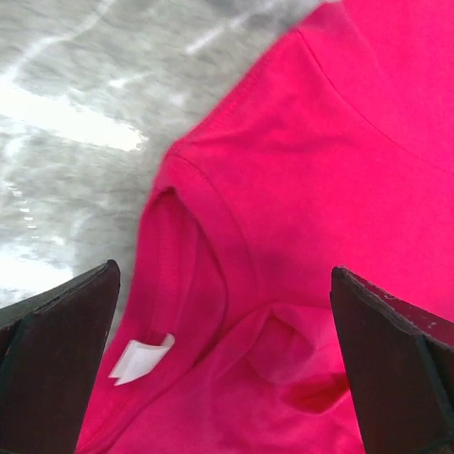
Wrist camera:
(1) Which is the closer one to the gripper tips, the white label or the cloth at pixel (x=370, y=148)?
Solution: the white label
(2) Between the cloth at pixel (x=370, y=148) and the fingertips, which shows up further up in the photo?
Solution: the cloth at pixel (x=370, y=148)
